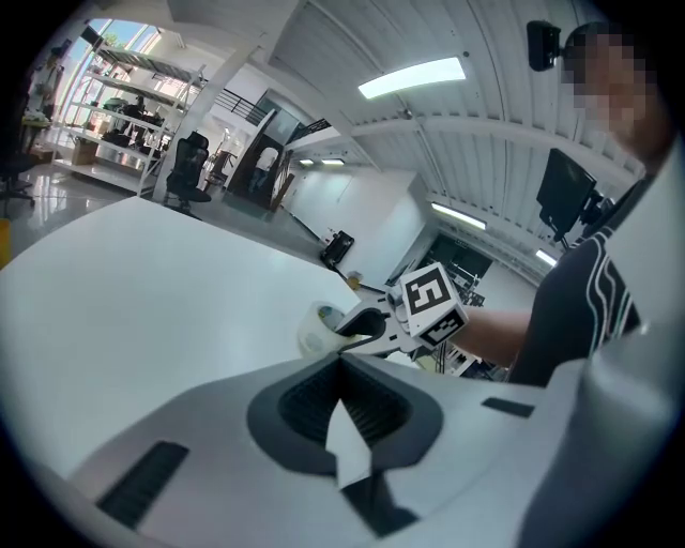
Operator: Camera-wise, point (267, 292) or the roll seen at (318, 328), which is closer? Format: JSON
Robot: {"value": "roll seen at (318, 328)"}
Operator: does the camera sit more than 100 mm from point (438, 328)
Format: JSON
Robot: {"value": true}
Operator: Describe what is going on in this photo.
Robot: A wide fisheye view looks past a gripper over a white table in a bright, industrial-looking room. A person in a dark top with pale wavy lines is on the right, and another gripper with a black-and-white marker cube is at a pale roll on the table. Metal shelves, office chairs and another person are in the background.
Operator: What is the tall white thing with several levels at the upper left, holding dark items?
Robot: A shelving unit.
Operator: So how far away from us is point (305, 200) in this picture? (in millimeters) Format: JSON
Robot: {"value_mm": 5331}
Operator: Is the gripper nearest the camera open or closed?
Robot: It looks closed, with its tips together.
